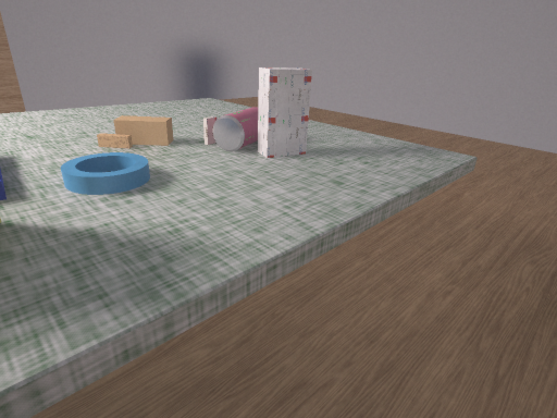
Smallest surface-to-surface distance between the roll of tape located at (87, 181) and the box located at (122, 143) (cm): 10.7 centimetres
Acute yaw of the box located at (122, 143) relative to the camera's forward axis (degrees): 86°
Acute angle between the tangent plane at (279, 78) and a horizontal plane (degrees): 90°
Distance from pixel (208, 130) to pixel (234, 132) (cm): 7.5 centimetres
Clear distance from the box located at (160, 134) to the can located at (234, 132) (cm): 8.8 centimetres
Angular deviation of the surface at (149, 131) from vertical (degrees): 0°
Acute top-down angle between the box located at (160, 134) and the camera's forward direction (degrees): 87°
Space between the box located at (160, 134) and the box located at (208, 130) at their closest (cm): 6.5 centimetres
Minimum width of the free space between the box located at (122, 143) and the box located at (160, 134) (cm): 1.3 centimetres
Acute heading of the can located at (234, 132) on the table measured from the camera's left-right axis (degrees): 67°
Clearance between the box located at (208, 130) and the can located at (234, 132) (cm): 1.9 centimetres
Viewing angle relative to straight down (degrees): 65°
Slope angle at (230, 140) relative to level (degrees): 90°
